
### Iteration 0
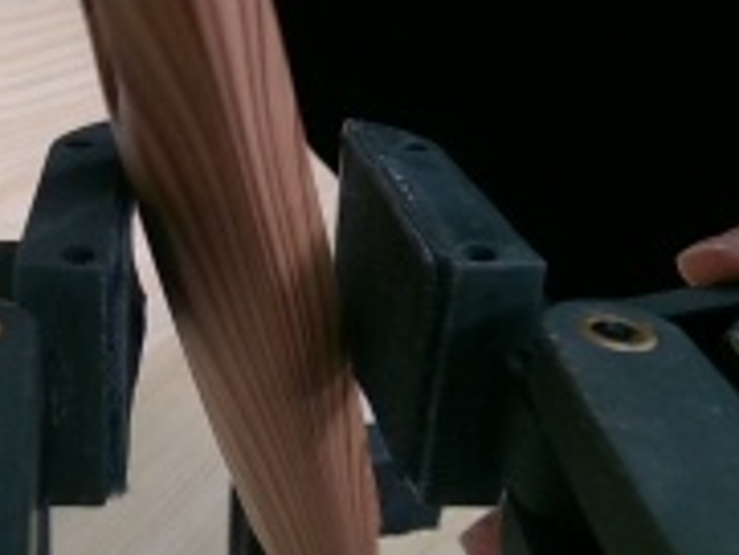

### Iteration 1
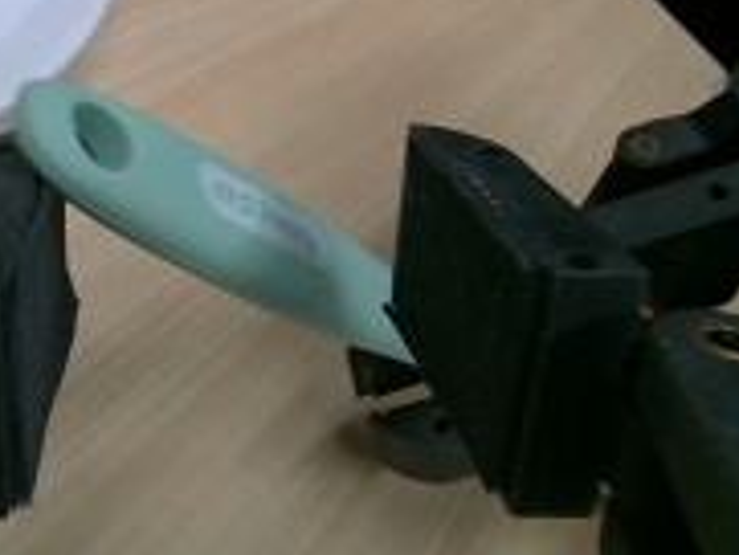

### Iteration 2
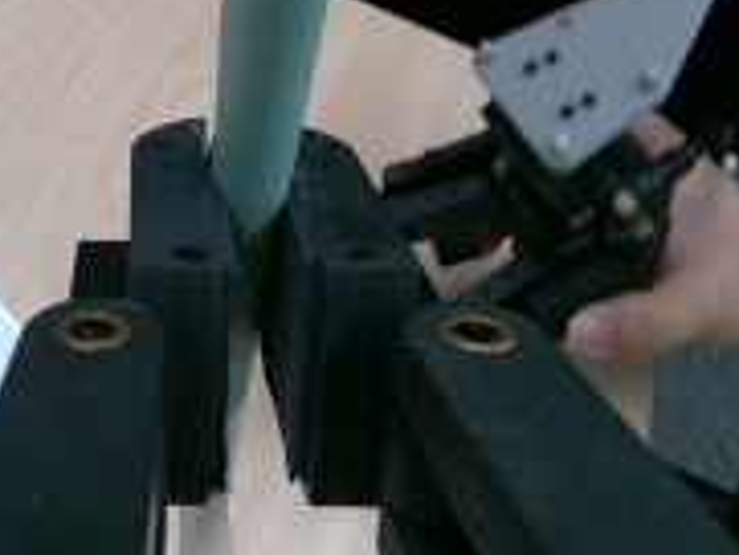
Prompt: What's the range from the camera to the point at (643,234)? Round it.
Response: It's roughly 0.32 m from the lens.

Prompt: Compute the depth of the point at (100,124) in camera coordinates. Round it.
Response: 0.41 m, roughly.

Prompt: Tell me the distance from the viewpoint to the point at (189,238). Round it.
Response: Close to 0.09 m.

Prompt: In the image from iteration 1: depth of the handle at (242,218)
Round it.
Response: I'd estimate 0.11 m.

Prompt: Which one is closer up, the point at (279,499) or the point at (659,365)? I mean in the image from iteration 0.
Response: The point at (659,365), it seems.

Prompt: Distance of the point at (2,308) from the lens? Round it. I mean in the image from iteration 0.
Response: That's 0.07 m.

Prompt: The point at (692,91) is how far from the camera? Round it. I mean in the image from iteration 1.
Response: The point at (692,91) sits about 0.43 m away.

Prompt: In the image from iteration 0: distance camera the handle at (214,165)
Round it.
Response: The camera is 0.09 m from the handle at (214,165).

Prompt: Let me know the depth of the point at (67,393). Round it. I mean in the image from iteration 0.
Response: Its depth is about 0.08 m.

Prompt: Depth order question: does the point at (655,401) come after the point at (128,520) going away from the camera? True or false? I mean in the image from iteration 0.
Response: False

